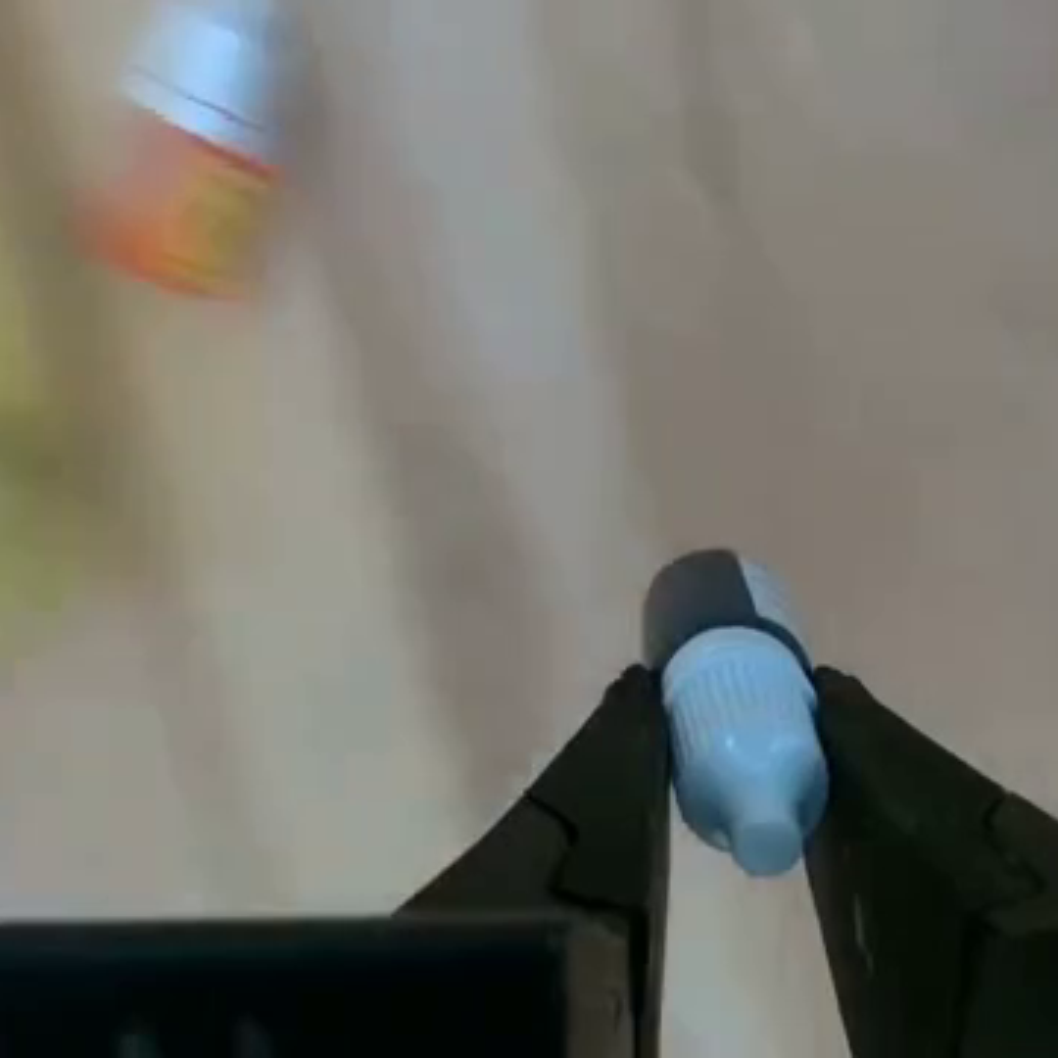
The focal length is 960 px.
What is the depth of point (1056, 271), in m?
0.153
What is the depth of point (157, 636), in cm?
17.1
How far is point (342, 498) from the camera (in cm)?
16.5
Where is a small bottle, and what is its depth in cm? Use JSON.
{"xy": [186, 204], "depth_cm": 14.7}
